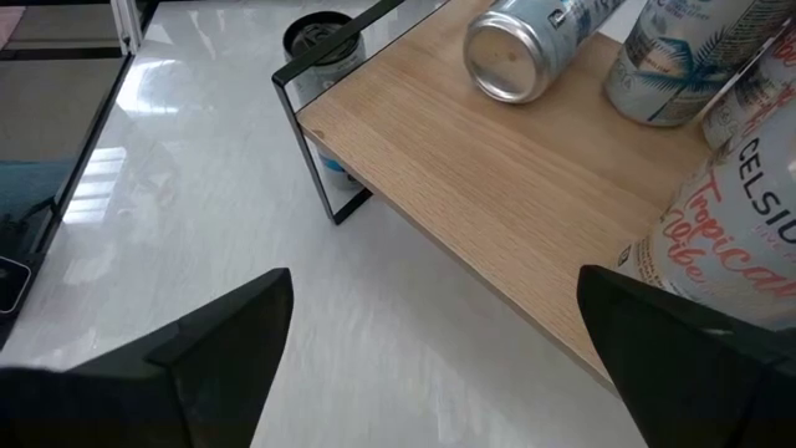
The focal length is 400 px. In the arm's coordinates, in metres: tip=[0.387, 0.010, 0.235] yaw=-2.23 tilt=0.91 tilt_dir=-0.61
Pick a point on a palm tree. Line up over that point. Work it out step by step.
Palm tree: pixel (698, 75)
Spot straight below the gripper: (427, 407)
Error right in the picture ≈ 0.144 m
Error up in the picture ≈ 0.131 m
Picture right, in the arm's axes = (cos(yaw), sin(yaw)) = (cos(-2.23), sin(-2.23)) = (-0.612, -0.790)
Picture up, in the arm's axes = (-sin(yaw), cos(yaw)) = (0.790, -0.612)
Move = error right × picture right + error up × picture up = 0.144 × (-0.612, -0.790) + 0.131 × (0.790, -0.612) = (0.015, -0.194) m
Goal = tip + move = (0.387, 0.010) + (0.015, -0.194) = (0.402, -0.184) m
Distance to move = √(0.015² + (-0.194)²) = 0.195 m
Already lined up (within 0.02 m)? 0.195 ≥ 0.02, so no
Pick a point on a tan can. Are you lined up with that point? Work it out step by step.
Tan can: pixel (714, 255)
Spot straight below the gripper: (427, 407)
Error right in the picture ≈ 0.090 m
Error up in the picture ≈ 0.016 m
Picture right, in the arm's axes = (cos(yaw), sin(yaw)) = (cos(-2.23), sin(-2.23)) = (-0.612, -0.790)
Picture up, in the arm's axes = (-sin(yaw), cos(yaw)) = (0.790, -0.612)
Move = error right × picture right + error up × picture up = 0.090 × (-0.612, -0.790) + 0.016 × (0.790, -0.612) = (-0.042, -0.081) m
Goal = tip + move = (0.387, 0.010) + (-0.042, -0.081) = (0.345, -0.071) m
Distance to move = √((-0.042)² + (-0.081)²) = 0.091 m
Lined up (within 0.02 m)? 0.091 ≥ 0.02, so no
